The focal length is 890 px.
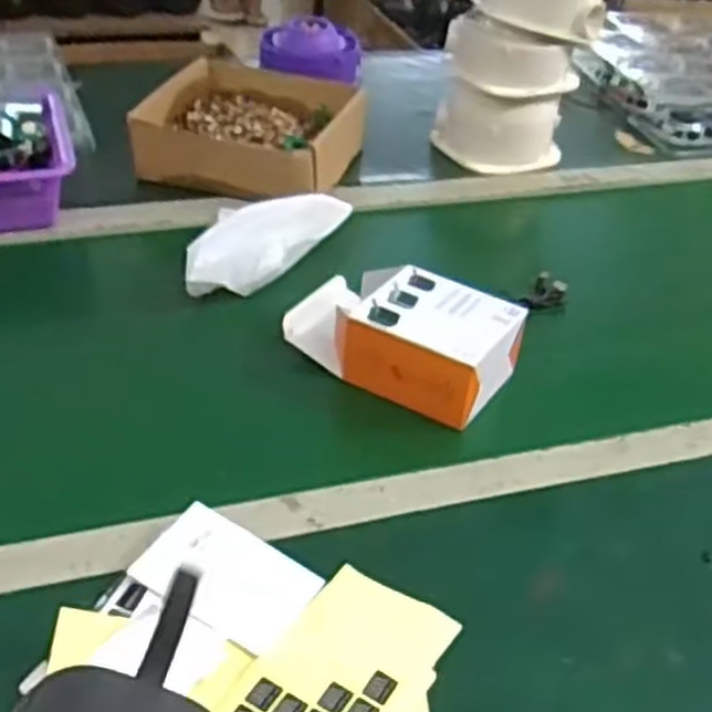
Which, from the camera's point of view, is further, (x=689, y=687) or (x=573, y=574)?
(x=573, y=574)

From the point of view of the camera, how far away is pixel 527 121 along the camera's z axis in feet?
3.455

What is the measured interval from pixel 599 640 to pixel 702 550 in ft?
0.401

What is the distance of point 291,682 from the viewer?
484 millimetres

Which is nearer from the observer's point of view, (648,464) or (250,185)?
(648,464)

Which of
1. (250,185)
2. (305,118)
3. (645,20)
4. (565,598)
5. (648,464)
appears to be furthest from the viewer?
(645,20)

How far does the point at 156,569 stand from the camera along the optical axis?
0.532 meters

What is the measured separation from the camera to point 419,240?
1.199 m

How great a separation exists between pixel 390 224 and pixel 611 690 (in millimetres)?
793

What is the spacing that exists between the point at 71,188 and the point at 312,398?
535 mm

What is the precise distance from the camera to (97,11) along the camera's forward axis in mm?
2417

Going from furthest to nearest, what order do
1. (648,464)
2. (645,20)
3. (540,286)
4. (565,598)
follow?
(645,20)
(540,286)
(648,464)
(565,598)

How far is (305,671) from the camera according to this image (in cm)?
49.1

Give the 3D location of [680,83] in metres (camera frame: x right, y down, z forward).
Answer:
(0.447, -0.370, 1.263)

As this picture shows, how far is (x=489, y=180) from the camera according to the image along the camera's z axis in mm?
1034

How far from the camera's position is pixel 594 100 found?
1.313 metres

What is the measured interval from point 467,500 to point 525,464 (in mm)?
58

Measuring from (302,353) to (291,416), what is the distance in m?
0.056

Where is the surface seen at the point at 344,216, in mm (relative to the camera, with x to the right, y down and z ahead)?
(-11, -135, 894)

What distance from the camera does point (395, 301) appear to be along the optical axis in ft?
2.356

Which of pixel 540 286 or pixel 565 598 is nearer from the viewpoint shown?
pixel 565 598

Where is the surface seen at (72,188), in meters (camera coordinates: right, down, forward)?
(-0.352, -0.205, 1.138)

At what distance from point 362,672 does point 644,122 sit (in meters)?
0.955
